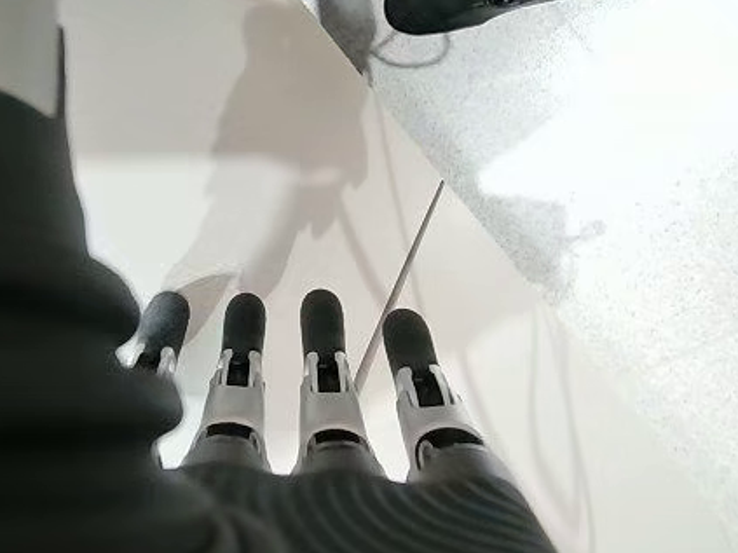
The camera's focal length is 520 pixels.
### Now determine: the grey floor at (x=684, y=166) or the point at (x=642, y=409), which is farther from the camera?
the point at (x=642, y=409)

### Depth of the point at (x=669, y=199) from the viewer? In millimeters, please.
596 mm

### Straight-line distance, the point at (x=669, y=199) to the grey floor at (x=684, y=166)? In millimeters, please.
35 mm

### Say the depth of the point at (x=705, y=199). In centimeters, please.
58.8 cm

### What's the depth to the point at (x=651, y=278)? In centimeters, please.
62.4 cm

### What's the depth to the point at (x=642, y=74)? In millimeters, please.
563 mm

